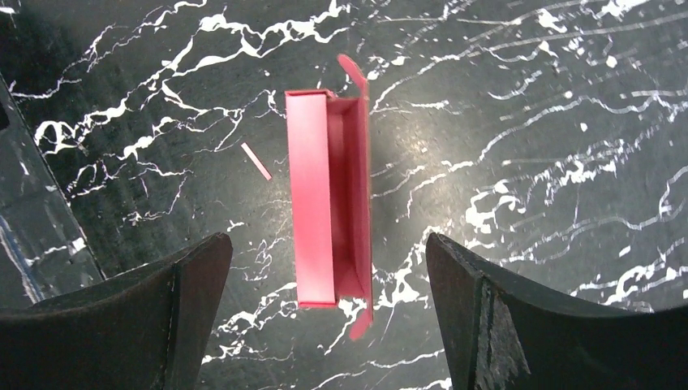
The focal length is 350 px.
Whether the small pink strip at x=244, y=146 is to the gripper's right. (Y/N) N.
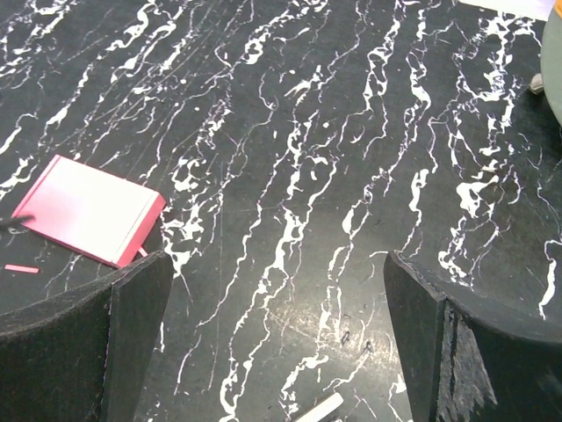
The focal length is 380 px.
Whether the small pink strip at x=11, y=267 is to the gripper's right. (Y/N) N.
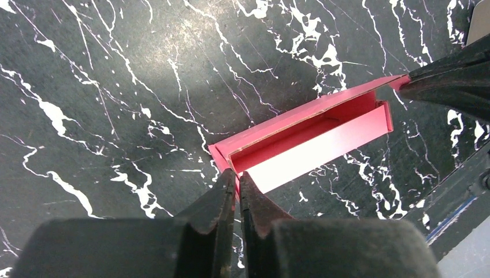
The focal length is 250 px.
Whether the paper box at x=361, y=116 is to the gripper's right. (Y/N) Y.
